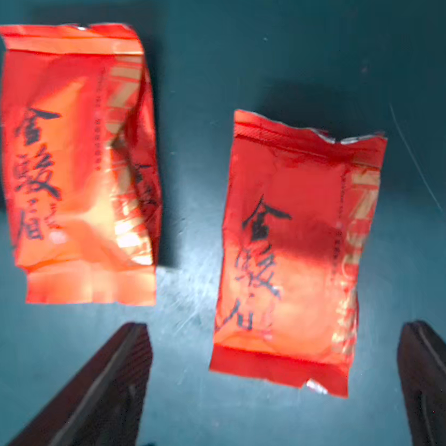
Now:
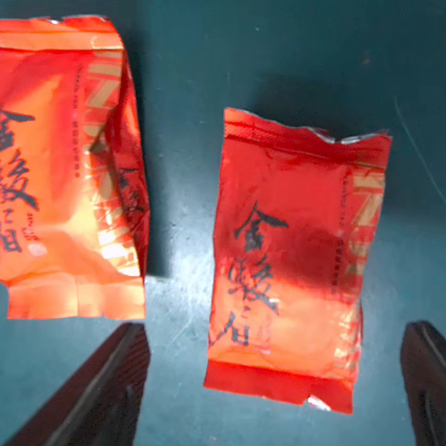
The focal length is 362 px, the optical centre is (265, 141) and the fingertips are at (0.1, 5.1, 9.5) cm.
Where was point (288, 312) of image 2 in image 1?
[290, 298]
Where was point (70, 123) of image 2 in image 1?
[93, 120]
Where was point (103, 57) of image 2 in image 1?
[125, 61]
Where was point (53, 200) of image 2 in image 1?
[75, 191]
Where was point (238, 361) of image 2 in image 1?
[241, 346]
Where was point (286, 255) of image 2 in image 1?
[289, 245]
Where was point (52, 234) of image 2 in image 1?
[72, 223]
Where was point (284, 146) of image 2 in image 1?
[288, 145]
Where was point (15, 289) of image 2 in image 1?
[34, 275]
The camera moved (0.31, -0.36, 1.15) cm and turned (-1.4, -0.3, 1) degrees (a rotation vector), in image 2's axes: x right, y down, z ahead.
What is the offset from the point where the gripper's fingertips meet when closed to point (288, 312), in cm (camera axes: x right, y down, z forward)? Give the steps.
Match in image 1: (290, 298)
Lens distortion: small
Corrected for the turn = (290, 298) rotated by (1.4, 0.3, -1) degrees = (294, 287)
Parallax in y = 287 - 312 = -25 px
Pixels from centre = 287 - 141 = 146 px
Depth = (focal length * move down - pixels from centre * move ahead) / parallax = (362 * (-0.36) - 146 * 1.15) / (-25) = (-130.32 - 167.9) / (-25) = -298.22 / (-25) = 11.9 cm
Right of the camera ≈ 0.8 cm
Down from the camera ≈ 5.2 cm
From the fingertips = (right, down, depth) - fingertips = (0.8, 5.2, 11.9) - (0.1, 5.1, 9.5) = (0.7, 0.1, 2.4) cm
Between the fingers? no
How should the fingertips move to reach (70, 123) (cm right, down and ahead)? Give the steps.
Match in image 1: (93, 120)
Lens distortion: small
Corrected for the turn = (93, 120) rotated by (1.4, 0.3, -1) degrees = (95, 114)
Parallax in x = 95 - 70 = 25 px
Pixels from centre = 95 - 265 = -170 px
Depth = (focal length * move right - pixels from centre * move ahead) / parallax = (362 * 0.31 - (-170) * 1.15) / 25 = (112.22 - (-195.5)) / 25 = 307.72 / 25 = 12.3 cm
Right of the camera = (x - centre x) * depth / focal length = (70 - 265) * 12.3 / 362 = -6.6 cm
Down from the camera = (y - centre y) * depth / focal length = (123 - 141) * 12.3 / 362 = -0.6 cm
From the fingertips = (right, down, depth) - fingertips = (-6.6, -0.6, 12.3) - (0.1, 5.1, 9.5) = (-6.7, -5.7, 2.8) cm
Between the fingers? no
